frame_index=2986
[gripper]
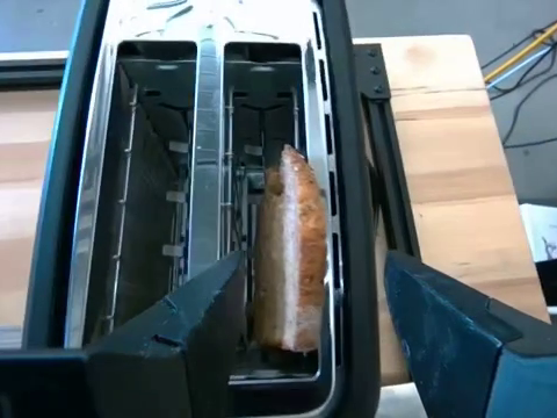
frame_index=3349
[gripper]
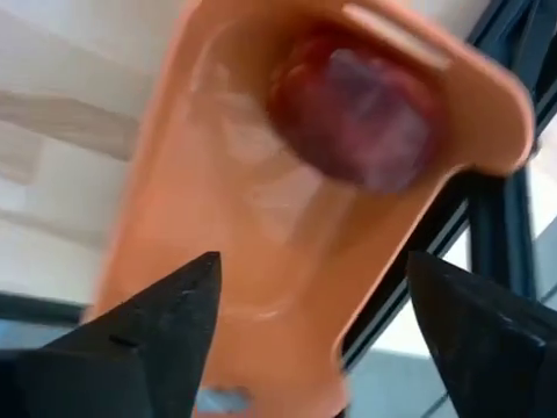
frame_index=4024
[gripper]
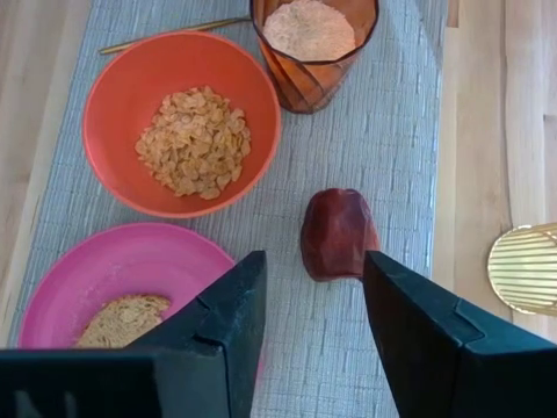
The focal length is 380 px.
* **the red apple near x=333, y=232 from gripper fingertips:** 7.4 inches.
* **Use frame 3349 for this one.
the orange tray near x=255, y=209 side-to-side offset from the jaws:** 1.2 inches left.
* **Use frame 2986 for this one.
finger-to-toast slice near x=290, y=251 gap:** 1.4 inches.
